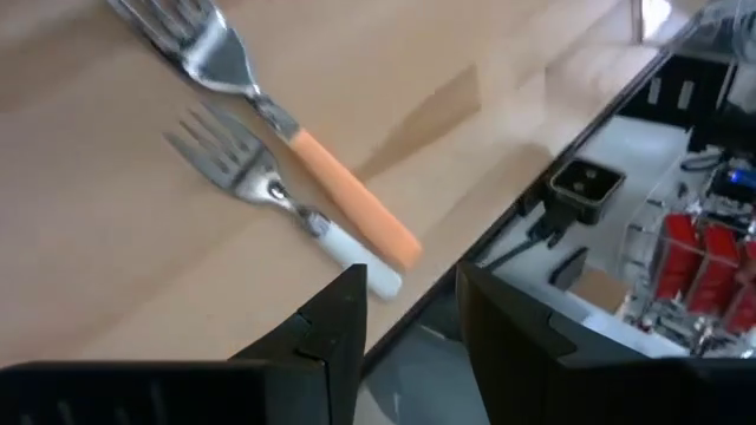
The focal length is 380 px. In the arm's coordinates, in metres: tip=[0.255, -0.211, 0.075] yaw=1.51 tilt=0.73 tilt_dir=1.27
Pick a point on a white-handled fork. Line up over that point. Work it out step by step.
White-handled fork: at (266, 194)
Going straight down, the gripper lands at: (270, 185)
Gap right in the image ~ -0.003 m
Gap up in the image ~ -0.004 m
Image right, in the arm's axes = (cos(yaw), sin(yaw)) = (cos(1.51), sin(1.51)) = (0.061, 0.998)
Image up, in the arm's axes = (-sin(yaw), cos(yaw)) = (-0.998, 0.061)
Move = gap right * image right + gap up * image up = -0.003 * (0.061, 0.998) + (-0.004) * (-0.998, 0.061) = (0.004, -0.003) m
Goal = tip + move = (0.255, -0.211) + (0.004, -0.003) = (0.259, -0.214) m
Length of the move = sqrt(0.004**2 + (-0.003)**2) = 0.005 m
Lined up already (within 0.02 m)? 0.005 < 0.02, so yes
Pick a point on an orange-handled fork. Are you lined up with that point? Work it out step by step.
Orange-handled fork: at (295, 135)
Going straight down, the gripper lands at: (270, 185)
Gap right in the image ~ 0.015 m
Gap up in the image ~ 0.019 m
Image right, in the arm's axes = (cos(yaw), sin(yaw)) = (cos(1.51), sin(1.51)) = (0.061, 0.998)
Image up, in the arm's axes = (-sin(yaw), cos(yaw)) = (-0.998, 0.061)
Move = gap right * image right + gap up * image up = 0.015 * (0.061, 0.998) + 0.019 * (-0.998, 0.061) = (-0.018, 0.016) m
Goal = tip + move = (0.255, -0.211) + (-0.018, 0.016) = (0.237, -0.195) m
Length of the move = sqrt((-0.018)**2 + 0.016**2) = 0.024 m
Lined up (within 0.02 m)? 0.024 >= 0.02, so no
